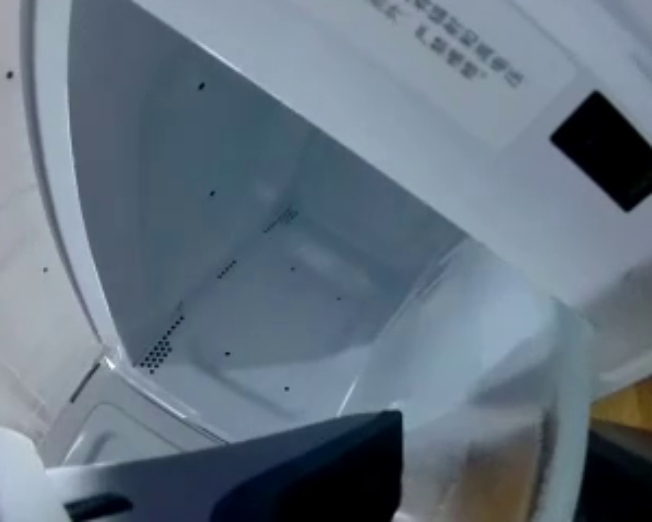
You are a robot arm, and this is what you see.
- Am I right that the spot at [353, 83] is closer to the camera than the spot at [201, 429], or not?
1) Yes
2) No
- 1)
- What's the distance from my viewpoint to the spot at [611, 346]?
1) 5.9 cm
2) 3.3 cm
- 1)
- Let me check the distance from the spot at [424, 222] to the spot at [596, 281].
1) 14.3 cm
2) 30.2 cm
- 2)
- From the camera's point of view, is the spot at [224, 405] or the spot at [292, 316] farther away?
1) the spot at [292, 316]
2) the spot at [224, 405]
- 1)
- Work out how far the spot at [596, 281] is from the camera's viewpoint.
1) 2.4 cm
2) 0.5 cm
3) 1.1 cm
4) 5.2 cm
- 4)
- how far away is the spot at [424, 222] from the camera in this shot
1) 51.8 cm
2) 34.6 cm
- 2)
